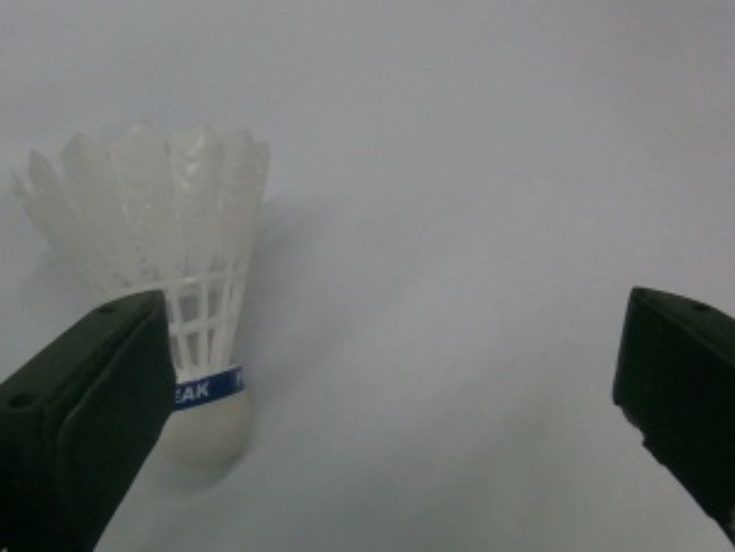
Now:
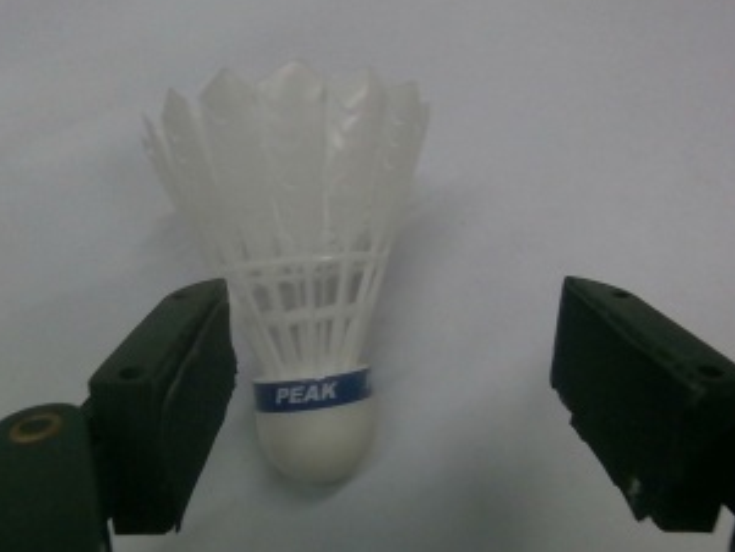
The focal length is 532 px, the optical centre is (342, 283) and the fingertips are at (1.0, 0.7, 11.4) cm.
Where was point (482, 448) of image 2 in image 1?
[349, 422]
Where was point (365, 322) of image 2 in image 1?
[231, 329]
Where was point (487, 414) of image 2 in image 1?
[352, 394]
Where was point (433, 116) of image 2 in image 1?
[274, 150]
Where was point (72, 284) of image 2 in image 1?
out of view
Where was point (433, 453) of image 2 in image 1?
[307, 431]
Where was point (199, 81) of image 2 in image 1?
[57, 141]
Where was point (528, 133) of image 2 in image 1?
[370, 150]
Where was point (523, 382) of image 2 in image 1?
[382, 364]
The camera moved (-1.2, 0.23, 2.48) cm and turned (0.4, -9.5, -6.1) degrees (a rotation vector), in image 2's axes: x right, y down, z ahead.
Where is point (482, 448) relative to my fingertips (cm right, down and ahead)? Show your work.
Same point in image 1: (349, 422)
Lens distortion: small
With the camera's turn undone = (349, 422) rotated by (-0.4, 9.5, 6.1) degrees = (423, 433)
Shift in x = 423 - 482 = -59 px
Pixels from centre = 423 - 342 = 81 px
Depth = (focal length * move right - pixels from centre * move ahead) / shift = (532 * (-1.2) - 81 * 2.48) / (-59) = (-638.4 - 200.88) / (-59) = -839.28 / (-59) = 14.2 cm
Right of the camera = (x - centre x) * depth / focal length = (482 - 342) * 14.2 / 532 = 3.7 cm
Down from the camera = (y - centre y) * depth / focal length = (448 - 283) * 14.2 / 532 = 4.4 cm
Offset = (right, down, depth) - fingertips = (3.7, 4.4, 14.2) - (1.0, 0.7, 11.4) = (2.7, 3.7, 2.8) cm
Is that point where the fingertips would close? no
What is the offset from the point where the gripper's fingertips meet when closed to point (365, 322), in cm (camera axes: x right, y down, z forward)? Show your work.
Same point in image 1: (231, 329)
Lens distortion: small
With the camera's turn undone = (231, 329) rotated by (-0.4, 9.5, 6.1) degrees = (316, 325)
Shift in x = 316 - 365 = -49 px
Pixels from centre = 316 - 342 = -26 px
Depth = (focal length * move right - pixels from centre * move ahead) / shift = (532 * (-1.2) - (-26) * 2.48) / (-49) = (-638.4 - (-64.48)) / (-49) = -573.92 / (-49) = 11.7 cm
Right of the camera = (x - centre x) * depth / focal length = (365 - 342) * 11.7 / 532 = 0.5 cm
Down from the camera = (y - centre y) * depth / focal length = (322 - 283) * 11.7 / 532 = 0.9 cm
Offset = (right, down, depth) - fingertips = (0.5, 0.9, 11.7) - (1.0, 0.7, 11.4) = (-0.5, 0.2, 0.3) cm
Is that point where the fingertips would close? yes
